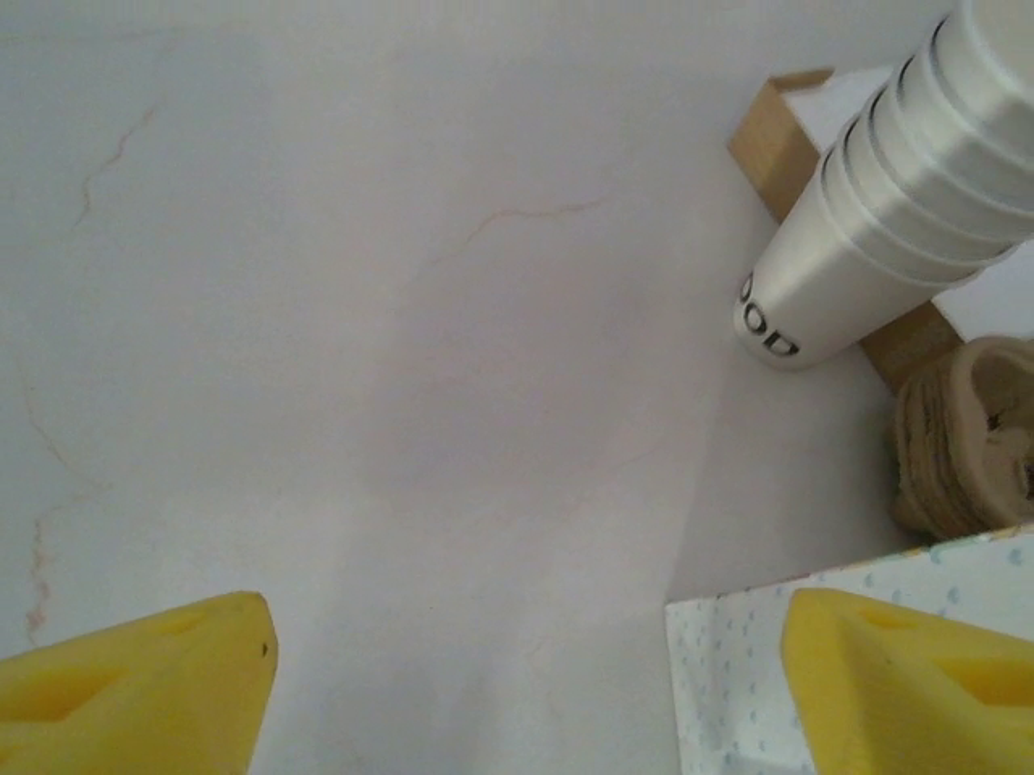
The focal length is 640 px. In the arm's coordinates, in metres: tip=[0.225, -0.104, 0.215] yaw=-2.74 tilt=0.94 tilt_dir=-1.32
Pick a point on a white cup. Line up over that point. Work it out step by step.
White cup: pixel (981, 49)
Where the gripper would land: (435, 681)
Offset right in the picture ≈ 0.154 m
Offset up in the picture ≈ 0.179 m
Picture right, in the arm's axes = (cos(yaw), sin(yaw)) = (cos(-2.74), sin(-2.74)) = (-0.920, -0.391)
Picture up, in the arm's axes = (-sin(yaw), cos(yaw)) = (0.391, -0.920)
Move = offset right × picture right + offset up × picture up = 0.154 × (-0.920, -0.391) + 0.179 × (0.391, -0.920) = (-0.072, -0.225) m
Goal = tip + move = (0.225, -0.104) + (-0.072, -0.225) = (0.153, -0.329) m
Length of the move = √((-0.072)² + (-0.225)²) = 0.236 m
Lined up to begin with (within 0.02 m)? 0.236 ≥ 0.02, so no
